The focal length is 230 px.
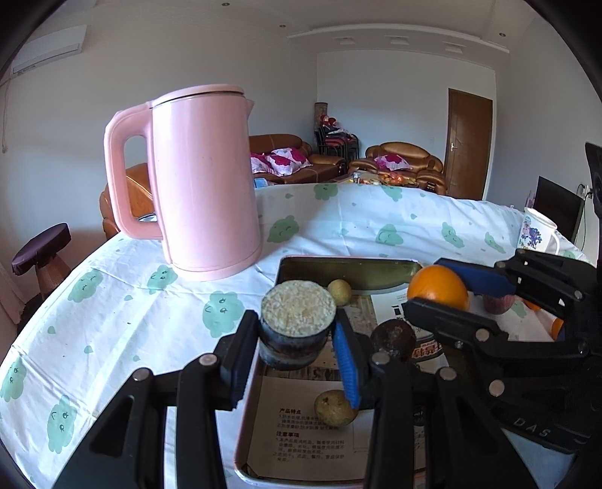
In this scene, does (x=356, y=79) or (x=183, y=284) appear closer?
(x=183, y=284)

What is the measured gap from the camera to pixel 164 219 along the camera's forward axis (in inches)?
9.44

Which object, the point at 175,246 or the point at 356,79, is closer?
the point at 175,246

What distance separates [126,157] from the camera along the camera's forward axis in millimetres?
1610

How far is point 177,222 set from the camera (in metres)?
0.239

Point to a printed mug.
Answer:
[536,230]

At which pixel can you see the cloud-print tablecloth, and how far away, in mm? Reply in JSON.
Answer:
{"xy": [113, 320], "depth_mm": 196}

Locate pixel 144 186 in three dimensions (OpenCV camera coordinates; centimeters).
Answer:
(-77.2, -36.3, 96.0)

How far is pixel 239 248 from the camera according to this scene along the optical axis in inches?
11.04

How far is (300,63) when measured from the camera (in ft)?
10.240

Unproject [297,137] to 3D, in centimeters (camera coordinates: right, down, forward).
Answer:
(5.3, -192.9, 336.4)

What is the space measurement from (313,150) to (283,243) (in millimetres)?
4208

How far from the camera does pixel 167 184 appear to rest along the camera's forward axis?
0.713 ft

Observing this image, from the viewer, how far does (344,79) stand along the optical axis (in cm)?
340.9

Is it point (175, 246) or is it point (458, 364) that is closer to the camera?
point (458, 364)

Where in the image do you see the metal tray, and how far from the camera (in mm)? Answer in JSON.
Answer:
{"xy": [331, 263], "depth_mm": 231}

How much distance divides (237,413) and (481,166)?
4.713 meters

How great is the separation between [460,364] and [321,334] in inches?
6.16

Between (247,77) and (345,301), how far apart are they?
3423 millimetres

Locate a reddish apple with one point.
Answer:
[497,303]

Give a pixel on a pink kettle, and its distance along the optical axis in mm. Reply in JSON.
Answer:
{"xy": [203, 181], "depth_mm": 225}

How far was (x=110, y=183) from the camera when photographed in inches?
7.33
